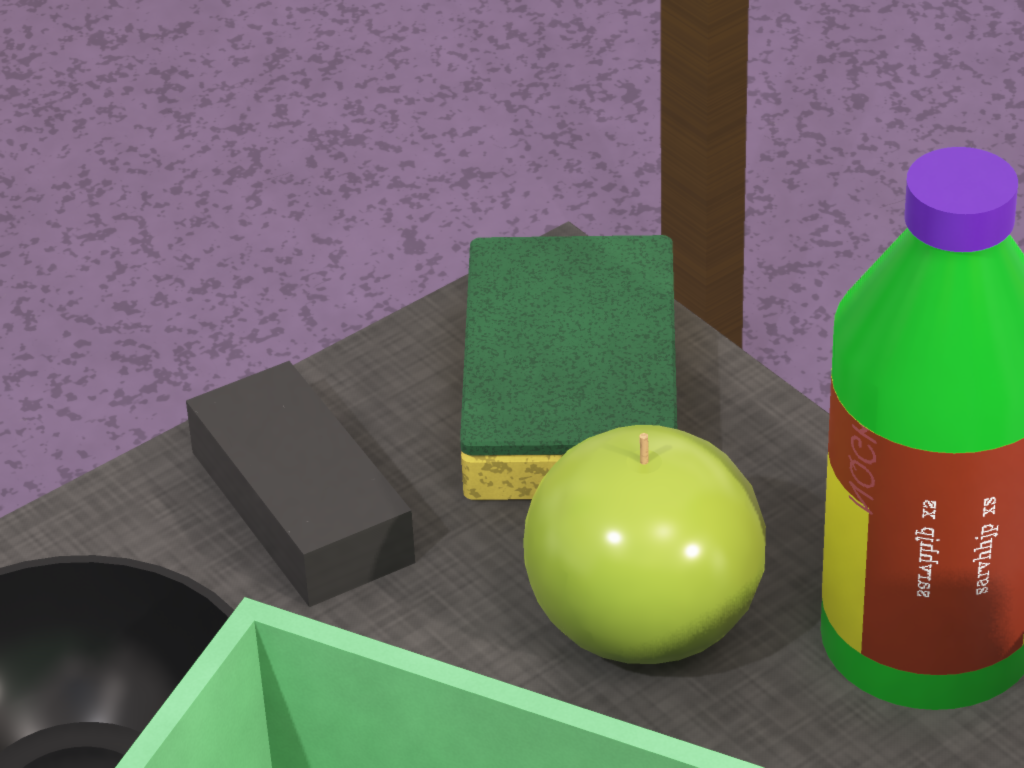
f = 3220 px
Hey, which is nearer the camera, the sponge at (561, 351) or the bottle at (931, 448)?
The bottle, I think.

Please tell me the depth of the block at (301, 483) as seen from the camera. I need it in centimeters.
Somewhere near 101.2cm.

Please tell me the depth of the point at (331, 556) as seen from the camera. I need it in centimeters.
The depth is 99.4cm.

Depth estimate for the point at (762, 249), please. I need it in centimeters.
239.0cm.

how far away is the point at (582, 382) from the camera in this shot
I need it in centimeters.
Depth: 103.9cm.

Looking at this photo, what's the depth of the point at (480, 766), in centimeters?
82.5cm.

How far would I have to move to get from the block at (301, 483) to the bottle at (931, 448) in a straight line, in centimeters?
Best guess: 21.8cm.

